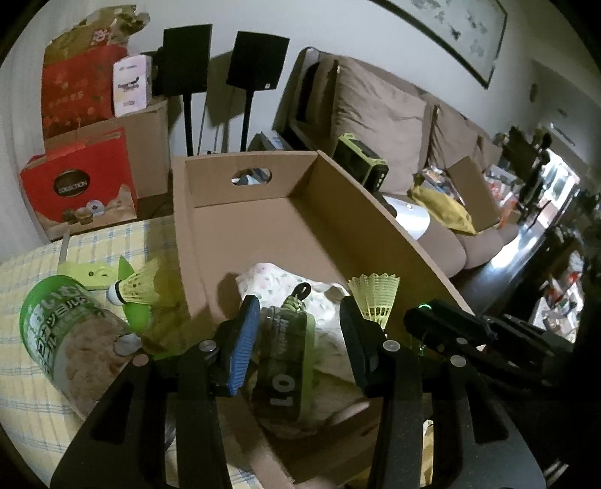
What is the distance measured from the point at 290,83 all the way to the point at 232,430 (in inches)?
43.71

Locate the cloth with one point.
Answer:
[278, 275]

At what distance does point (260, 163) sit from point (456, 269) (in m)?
0.89

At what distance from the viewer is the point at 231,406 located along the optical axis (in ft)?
0.33

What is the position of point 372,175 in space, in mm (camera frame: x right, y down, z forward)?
(164, -149, 485)

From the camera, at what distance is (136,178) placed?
1.687 ft

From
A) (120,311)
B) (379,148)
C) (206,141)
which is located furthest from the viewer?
(206,141)

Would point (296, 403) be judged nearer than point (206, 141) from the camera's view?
Yes

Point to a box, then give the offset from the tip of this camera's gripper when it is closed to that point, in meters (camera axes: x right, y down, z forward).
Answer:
(233, 233), offset (-0.091, -0.047, 0.182)

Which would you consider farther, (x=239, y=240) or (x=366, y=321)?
(x=239, y=240)

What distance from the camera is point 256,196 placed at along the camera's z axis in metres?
0.37

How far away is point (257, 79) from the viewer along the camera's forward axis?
64.1cm

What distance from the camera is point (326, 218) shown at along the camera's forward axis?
1.207 ft

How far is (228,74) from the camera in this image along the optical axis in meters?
0.64

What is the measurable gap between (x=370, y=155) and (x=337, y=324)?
1.310ft

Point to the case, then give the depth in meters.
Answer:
(286,357), 0.174 meters

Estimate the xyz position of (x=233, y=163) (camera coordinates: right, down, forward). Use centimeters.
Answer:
(-9.3, -11.2, 30.7)

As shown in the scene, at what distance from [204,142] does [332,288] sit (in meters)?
0.94

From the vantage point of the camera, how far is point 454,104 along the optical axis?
119.7cm

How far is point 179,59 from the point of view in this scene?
420 millimetres
